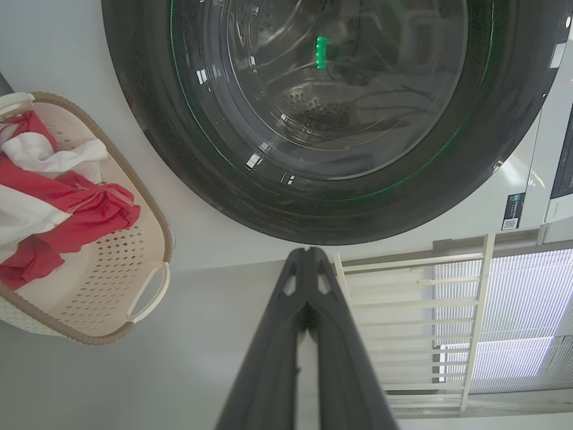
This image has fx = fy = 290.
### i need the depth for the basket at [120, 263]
Somewhere near 488 mm.

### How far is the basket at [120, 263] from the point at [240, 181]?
roughly 255 mm

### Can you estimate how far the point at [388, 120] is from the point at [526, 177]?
Looks like 209 mm.

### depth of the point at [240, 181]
Its depth is about 401 mm.

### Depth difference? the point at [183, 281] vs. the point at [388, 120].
It's 383 mm farther away.

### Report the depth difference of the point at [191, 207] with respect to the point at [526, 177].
The point at [191, 207] is 111 mm farther back.

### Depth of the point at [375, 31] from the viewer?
It's roughly 327 mm from the lens.

